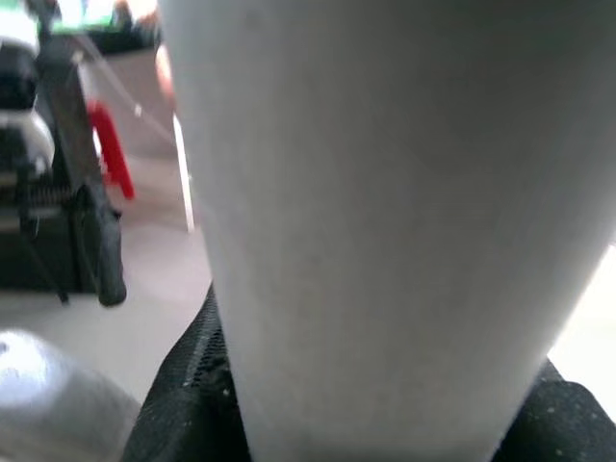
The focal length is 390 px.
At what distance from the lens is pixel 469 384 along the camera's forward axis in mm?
61

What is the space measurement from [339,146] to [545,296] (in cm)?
3.8

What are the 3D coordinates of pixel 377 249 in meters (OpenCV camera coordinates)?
(0.009, 0.003, 0.051)

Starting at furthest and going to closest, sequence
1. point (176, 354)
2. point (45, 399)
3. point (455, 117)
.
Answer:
point (45, 399), point (176, 354), point (455, 117)

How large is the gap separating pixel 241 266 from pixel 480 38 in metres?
0.043

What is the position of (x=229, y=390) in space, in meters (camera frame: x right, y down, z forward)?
(-0.013, 0.027, 0.066)

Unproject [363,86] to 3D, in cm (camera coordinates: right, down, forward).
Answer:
(0.7, -1.7, 4.6)

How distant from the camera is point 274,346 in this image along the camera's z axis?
2.39 inches

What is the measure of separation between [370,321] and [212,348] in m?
0.029

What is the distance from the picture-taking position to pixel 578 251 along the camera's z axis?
54mm

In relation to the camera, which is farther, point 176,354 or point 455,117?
point 176,354

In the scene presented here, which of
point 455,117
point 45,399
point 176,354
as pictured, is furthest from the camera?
point 45,399

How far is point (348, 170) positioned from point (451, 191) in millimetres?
13

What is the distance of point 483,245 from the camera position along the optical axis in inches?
1.98

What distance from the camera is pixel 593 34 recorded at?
0.044 metres

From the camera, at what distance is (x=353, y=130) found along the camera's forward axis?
4.7 cm

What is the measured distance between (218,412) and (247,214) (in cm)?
3.4

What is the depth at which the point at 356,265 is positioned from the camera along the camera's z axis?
0.052 metres

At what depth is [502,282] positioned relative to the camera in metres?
0.053

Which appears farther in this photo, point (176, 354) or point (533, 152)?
point (176, 354)

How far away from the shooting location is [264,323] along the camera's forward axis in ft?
0.197

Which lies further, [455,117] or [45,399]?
[45,399]

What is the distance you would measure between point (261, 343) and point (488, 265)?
3.5 cm
